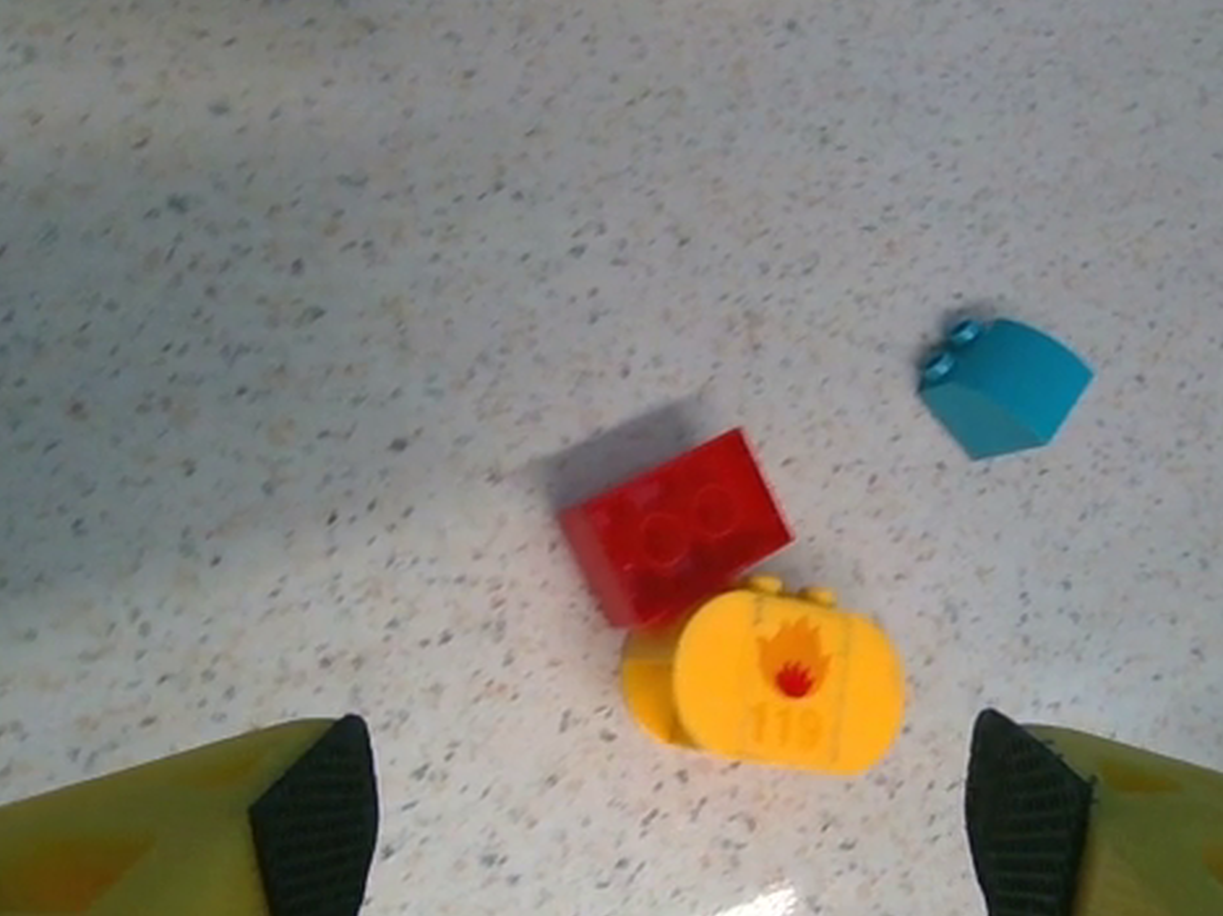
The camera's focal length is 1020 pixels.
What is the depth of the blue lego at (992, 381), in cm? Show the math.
Real size ≈ 4.4 cm
Opposite edges: (943, 342), (1055, 432)
Apparent size = √((1055 − 943)² + (432 − 342)²) = 144 px
Distance from the camera = focal length × real size ÷ apparent size = 1020 × 4.4 ÷ 144 = 31.2 cm
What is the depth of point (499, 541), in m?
0.247
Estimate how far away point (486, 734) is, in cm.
23.6
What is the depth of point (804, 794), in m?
0.266
